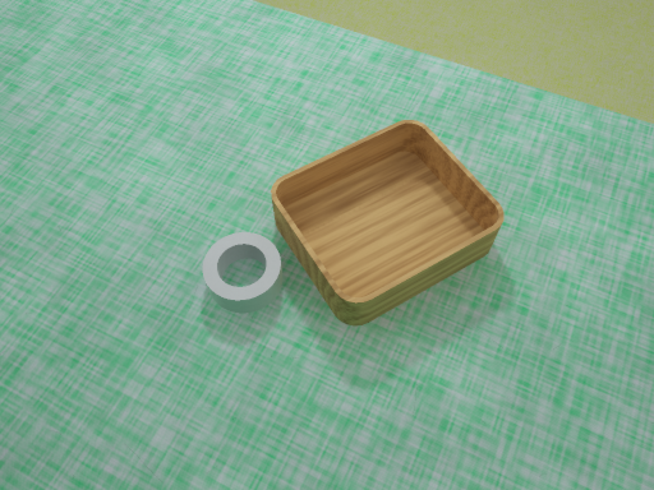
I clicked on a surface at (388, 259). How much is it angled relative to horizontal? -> ~0 degrees
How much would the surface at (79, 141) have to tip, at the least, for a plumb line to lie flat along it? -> ~90 degrees
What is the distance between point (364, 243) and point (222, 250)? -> ~9.7 cm
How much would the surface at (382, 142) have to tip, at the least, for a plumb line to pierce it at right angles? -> ~90 degrees
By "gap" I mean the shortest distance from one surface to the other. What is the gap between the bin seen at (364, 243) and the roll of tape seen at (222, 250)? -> ~1.2 cm
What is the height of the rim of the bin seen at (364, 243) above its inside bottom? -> ~3.1 cm
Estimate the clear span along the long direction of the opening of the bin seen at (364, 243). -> ~11.9 cm
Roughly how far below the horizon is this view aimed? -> ~59 degrees
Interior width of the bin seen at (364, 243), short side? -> ~10.2 cm
